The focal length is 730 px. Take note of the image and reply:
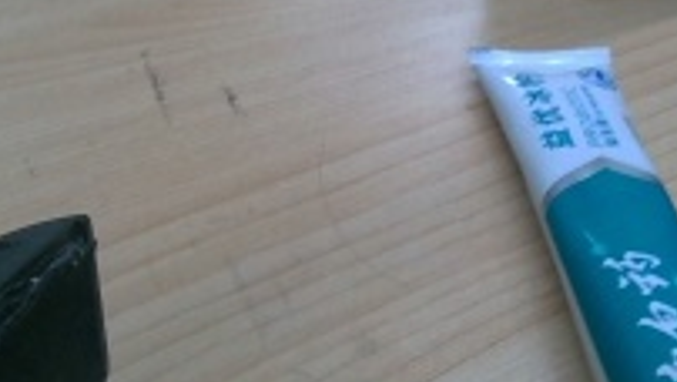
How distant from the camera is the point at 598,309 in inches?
6.00

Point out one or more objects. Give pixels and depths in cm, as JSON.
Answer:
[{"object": "toothpaste tube", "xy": [645, 283], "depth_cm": 15.2}]

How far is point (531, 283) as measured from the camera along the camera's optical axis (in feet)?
0.59

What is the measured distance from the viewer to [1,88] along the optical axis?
0.25m

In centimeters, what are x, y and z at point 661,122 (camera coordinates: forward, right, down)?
(22.1, 10.1, -2.1)

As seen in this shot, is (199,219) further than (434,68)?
No

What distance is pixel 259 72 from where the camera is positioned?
9.73 inches

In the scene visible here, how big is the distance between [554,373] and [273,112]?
0.12 meters

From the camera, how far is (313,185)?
8.20 inches

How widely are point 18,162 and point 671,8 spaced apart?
0.759 ft

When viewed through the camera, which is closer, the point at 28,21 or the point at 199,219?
the point at 199,219

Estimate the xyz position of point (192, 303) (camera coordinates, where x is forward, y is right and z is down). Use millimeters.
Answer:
(182, -36, 28)

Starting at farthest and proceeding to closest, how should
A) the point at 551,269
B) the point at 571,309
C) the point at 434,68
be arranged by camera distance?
the point at 434,68
the point at 551,269
the point at 571,309

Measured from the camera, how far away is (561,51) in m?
0.23

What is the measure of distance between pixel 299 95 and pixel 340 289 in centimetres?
7.9

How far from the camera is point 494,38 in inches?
10.06

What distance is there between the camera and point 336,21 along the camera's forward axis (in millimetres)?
267
